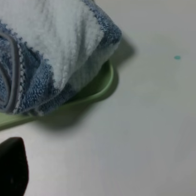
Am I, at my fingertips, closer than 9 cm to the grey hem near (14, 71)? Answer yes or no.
no

